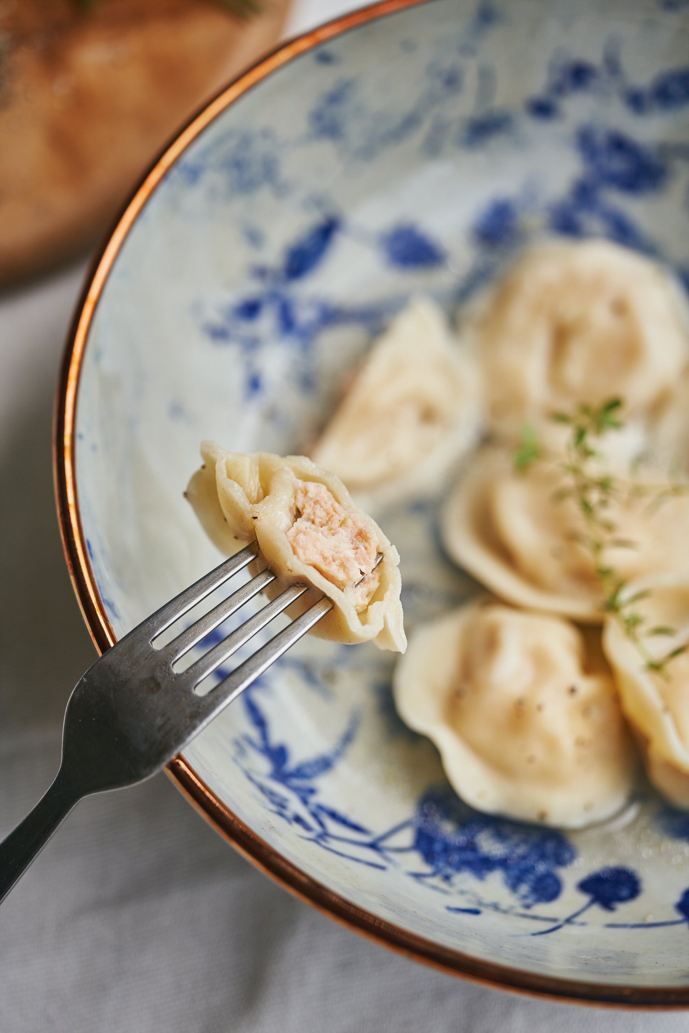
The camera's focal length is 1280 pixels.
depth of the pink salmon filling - 245 millimetres.
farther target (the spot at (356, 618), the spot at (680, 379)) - The spot at (680, 379).
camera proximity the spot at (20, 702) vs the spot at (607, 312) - The spot at (20, 702).
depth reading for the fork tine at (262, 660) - 228 millimetres.
